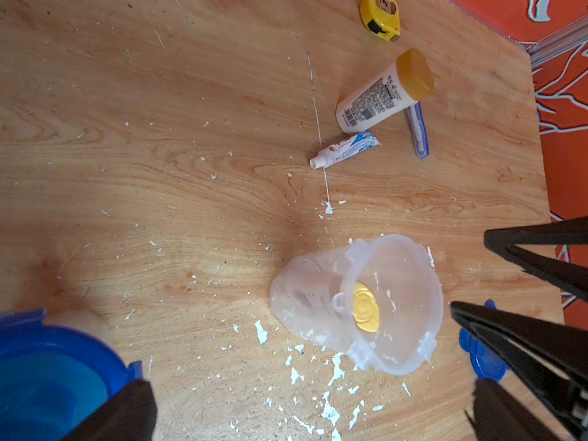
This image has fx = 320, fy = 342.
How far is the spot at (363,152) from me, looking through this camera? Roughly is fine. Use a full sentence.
Looking through the camera, the spot at (363,152) is about 0.39 m away.
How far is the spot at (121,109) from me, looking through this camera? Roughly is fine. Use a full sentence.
Looking through the camera, the spot at (121,109) is about 0.27 m away.
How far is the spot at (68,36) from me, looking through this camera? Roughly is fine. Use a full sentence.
Looking through the camera, the spot at (68,36) is about 0.26 m away.
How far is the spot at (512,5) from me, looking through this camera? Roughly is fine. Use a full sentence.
Looking through the camera, the spot at (512,5) is about 0.58 m away.
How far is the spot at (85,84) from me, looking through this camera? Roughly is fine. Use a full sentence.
Looking through the camera, the spot at (85,84) is about 0.26 m away.
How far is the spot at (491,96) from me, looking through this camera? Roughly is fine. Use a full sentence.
Looking through the camera, the spot at (491,96) is about 0.56 m away.
